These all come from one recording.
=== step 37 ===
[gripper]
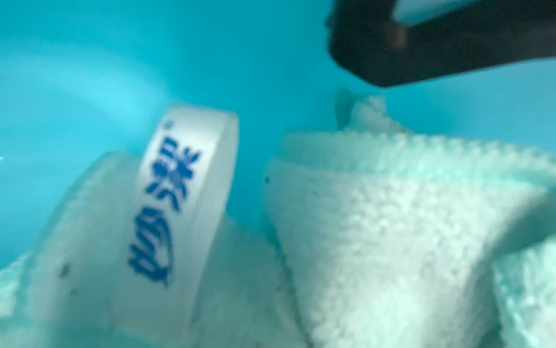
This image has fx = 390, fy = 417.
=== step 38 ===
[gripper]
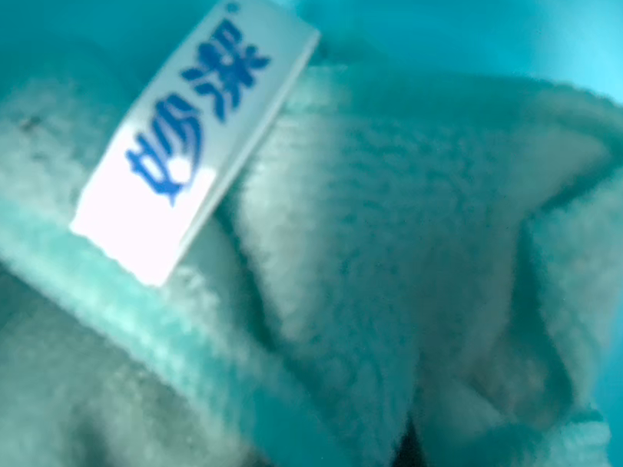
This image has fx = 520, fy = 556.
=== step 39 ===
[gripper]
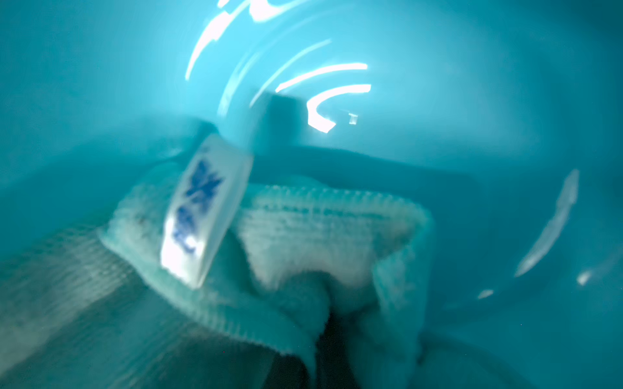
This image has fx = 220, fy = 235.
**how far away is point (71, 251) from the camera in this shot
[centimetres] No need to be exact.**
It's 6 centimetres away.

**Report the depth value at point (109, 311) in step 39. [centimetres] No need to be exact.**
Roughly 6 centimetres from the viewpoint.

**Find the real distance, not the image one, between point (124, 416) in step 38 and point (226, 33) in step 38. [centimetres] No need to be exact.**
Roughly 5 centimetres.

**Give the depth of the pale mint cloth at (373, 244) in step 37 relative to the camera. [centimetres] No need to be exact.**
Somewhere near 7 centimetres.

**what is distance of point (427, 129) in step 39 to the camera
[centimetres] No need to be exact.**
Maybe 6 centimetres.

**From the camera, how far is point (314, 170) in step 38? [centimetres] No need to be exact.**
8 centimetres from the camera.

